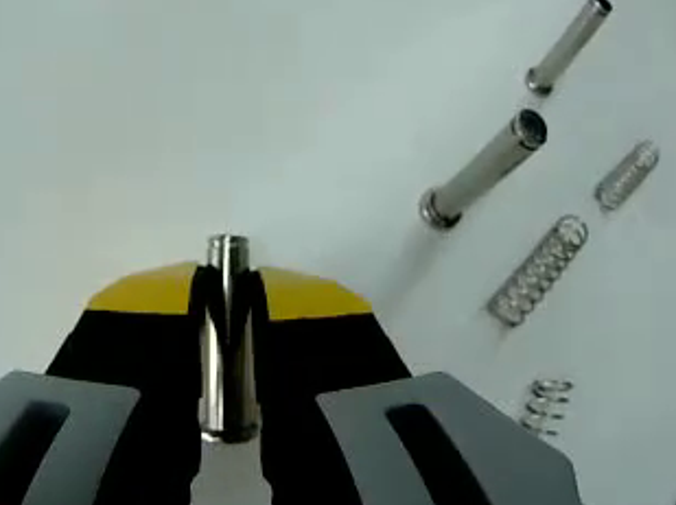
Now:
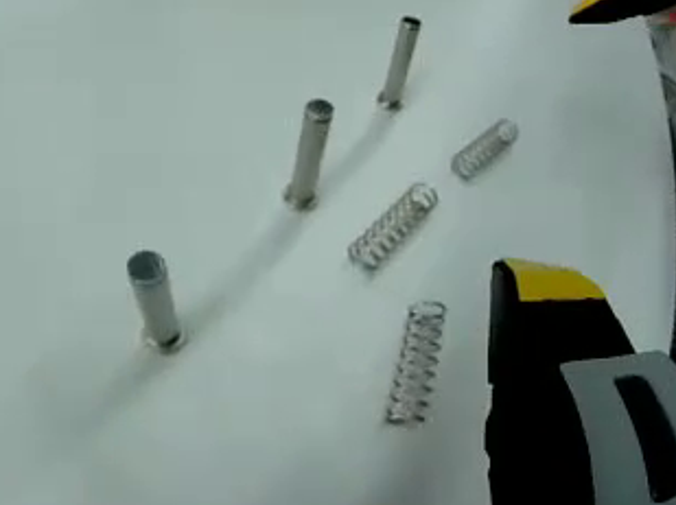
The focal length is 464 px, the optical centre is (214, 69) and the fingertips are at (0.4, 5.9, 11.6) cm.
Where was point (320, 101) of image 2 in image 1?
[531, 115]
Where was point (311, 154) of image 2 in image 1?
[490, 173]
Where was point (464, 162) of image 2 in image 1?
[609, 193]
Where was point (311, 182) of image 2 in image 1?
[467, 200]
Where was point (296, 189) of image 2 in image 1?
[443, 201]
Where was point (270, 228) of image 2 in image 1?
[404, 248]
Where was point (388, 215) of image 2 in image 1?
[536, 255]
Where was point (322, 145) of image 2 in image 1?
[509, 166]
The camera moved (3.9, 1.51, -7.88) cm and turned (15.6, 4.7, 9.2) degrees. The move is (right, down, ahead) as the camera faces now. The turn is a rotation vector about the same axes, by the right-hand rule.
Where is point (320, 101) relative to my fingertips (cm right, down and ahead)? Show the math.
In image 1: (531, 115)
Lens distortion: too large to triangulate
Estimated depth ≈ 18.6 cm
Right of the camera = (x - centre x) × depth / focal length = (320 - 214) × 18.6 / 464 = 4.2 cm
Down from the camera = (y - centre y) × depth / focal length = (101 - 69) × 18.6 / 464 = 1.3 cm
Offset = (right, down, depth) - fingertips = (4.2, 1.3, 18.6) - (0.4, 5.9, 11.6) = (3.8, -4.6, 7.0) cm
Between the fingers? no
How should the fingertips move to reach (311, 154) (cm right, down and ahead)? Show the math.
In image 1: (490, 173)
Lens distortion: too large to triangulate
Estimated depth ≈ 19.1 cm
Right of the camera = (x - centre x) × depth / focal length = (311 - 214) × 19.1 / 464 = 4.0 cm
Down from the camera = (y - centre y) × depth / focal length = (154 - 69) × 19.1 / 464 = 3.5 cm
Offset = (right, down, depth) - fingertips = (4.0, 3.5, 19.1) - (0.4, 5.9, 11.6) = (3.6, -2.4, 7.5) cm
Between the fingers? no
